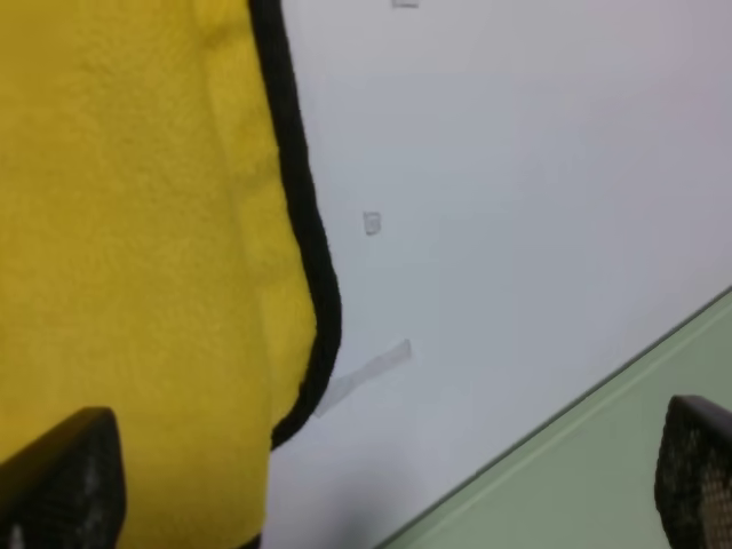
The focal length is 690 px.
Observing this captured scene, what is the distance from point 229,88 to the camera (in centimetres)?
17.8

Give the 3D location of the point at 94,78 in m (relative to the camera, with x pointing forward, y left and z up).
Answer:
(0.161, 0.063, 0.045)

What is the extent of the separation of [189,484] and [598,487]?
186mm

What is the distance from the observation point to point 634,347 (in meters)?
0.289

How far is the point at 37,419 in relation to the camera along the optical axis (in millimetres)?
176

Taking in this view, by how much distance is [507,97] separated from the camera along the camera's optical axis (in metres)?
0.229

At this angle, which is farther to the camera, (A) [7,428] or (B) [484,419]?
(B) [484,419]

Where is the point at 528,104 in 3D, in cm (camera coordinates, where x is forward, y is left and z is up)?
(23.4, -5.3, 5.7)

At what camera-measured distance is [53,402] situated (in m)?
0.176

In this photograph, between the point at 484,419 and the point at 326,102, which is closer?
the point at 326,102

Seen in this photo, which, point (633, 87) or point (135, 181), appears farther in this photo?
point (633, 87)

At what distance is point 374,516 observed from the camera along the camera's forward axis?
0.248 metres

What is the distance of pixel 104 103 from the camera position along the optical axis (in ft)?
0.534

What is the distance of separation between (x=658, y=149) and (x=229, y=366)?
182 millimetres

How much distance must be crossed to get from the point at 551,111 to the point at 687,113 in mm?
67

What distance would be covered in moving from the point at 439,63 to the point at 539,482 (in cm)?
16.9

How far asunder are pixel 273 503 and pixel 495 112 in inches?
5.77

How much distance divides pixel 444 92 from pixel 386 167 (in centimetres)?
3.0

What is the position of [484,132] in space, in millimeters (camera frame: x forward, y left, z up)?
(228, -38, 46)

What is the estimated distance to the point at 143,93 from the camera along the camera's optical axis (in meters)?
0.165

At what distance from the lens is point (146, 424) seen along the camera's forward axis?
182mm
